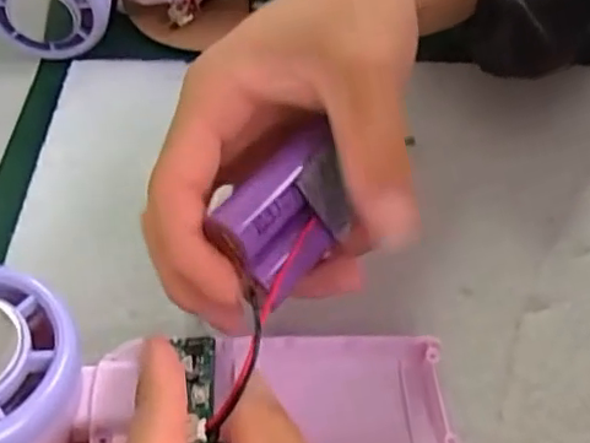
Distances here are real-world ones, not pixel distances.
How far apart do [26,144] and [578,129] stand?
0.804 ft

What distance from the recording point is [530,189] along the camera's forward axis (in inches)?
11.02

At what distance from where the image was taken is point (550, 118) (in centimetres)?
31.1

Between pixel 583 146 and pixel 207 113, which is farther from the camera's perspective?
pixel 583 146

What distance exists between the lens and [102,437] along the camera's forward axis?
0.20 metres

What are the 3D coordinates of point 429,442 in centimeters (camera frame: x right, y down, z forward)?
(4.2, 6.9, 22.4)

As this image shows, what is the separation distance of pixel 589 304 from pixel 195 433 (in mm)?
143

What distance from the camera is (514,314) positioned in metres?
0.25

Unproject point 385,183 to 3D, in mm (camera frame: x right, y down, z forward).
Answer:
(27, -11, 204)

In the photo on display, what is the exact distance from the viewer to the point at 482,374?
23.7 centimetres

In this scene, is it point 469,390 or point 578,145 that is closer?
point 469,390

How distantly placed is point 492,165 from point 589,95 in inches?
2.86

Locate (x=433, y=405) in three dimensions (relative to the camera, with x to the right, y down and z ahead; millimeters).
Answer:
(45, 59, 231)

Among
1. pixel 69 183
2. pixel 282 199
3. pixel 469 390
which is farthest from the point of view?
pixel 69 183

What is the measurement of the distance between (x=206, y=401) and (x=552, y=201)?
0.16m

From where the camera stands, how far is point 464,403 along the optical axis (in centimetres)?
23.2

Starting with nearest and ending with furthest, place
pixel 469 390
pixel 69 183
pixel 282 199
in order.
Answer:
1. pixel 282 199
2. pixel 469 390
3. pixel 69 183

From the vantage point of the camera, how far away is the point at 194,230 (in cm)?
20.5

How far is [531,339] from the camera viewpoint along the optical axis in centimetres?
24.3

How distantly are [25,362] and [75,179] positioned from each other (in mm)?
117

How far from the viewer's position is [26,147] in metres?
0.31

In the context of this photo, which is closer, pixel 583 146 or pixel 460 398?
pixel 460 398
